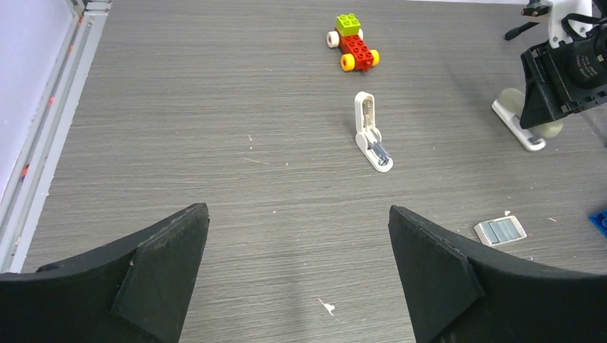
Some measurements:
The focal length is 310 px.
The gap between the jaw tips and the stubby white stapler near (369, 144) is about 0.305 meters.
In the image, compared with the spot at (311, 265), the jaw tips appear higher.
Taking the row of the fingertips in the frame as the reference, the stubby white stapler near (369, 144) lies above it.
